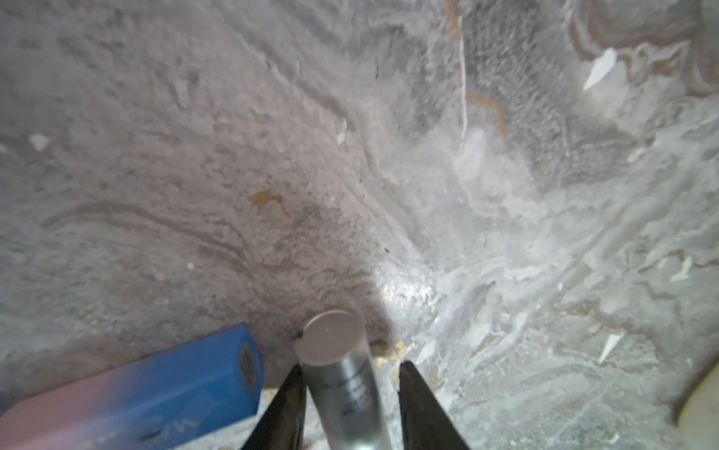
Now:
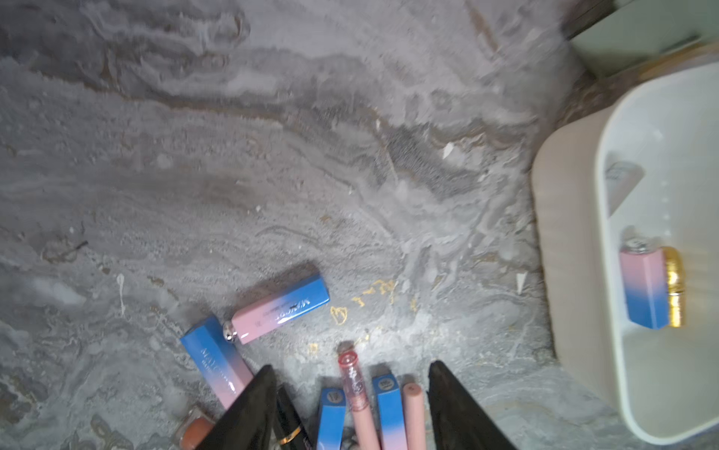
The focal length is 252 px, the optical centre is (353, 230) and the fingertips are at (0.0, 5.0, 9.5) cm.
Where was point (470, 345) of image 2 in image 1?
[503, 432]
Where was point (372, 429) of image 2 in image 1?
out of view
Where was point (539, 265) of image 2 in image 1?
[647, 324]
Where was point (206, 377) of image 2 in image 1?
out of view
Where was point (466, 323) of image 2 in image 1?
[507, 405]
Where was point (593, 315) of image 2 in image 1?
out of view
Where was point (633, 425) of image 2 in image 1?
out of view
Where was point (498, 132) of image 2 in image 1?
[713, 50]
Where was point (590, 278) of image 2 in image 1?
out of view
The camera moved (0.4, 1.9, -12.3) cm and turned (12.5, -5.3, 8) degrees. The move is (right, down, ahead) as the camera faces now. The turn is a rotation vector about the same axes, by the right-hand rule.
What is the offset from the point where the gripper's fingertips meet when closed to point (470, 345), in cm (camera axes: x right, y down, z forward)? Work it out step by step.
In image 1: (503, 432)
Lens distortion: small
Without the rotation = (503, 432) rotated by (-12.5, 5.3, -8) degrees = (621, 531)
Shift in y = 531 - 345 = 186 px
Pixels from centre = 531 - 230 = 301 px
Depth = (focal length * move down - pixels from centre * move ahead) / shift = (252 * 1.9 - 301 * (-12.3)) / 186 = (478.8 - (-3702.3)) / 186 = 4181.1 / 186 = 22.5 cm
Right of the camera ≈ 10.5 cm
Down from the camera ≈ 9.6 cm
From the fingertips = (right, down, depth) - fingertips = (10.5, 9.6, 22.5) - (0.0, 5.0, 9.5) = (10.5, 4.6, 13.0) cm
Would closing now pinch that exact spot? no
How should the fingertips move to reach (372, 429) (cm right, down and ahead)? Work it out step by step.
In image 1: out of view, so can't triangulate
Depth ≈ 20.2 cm
Right of the camera ≈ 1.6 cm
Down from the camera ≈ 15.0 cm
From the fingertips = (right, down, depth) - fingertips = (1.6, 15.0, 20.2) - (0.0, 5.0, 9.5) = (1.6, 10.0, 10.7) cm
Would closing now pinch that exact spot? no
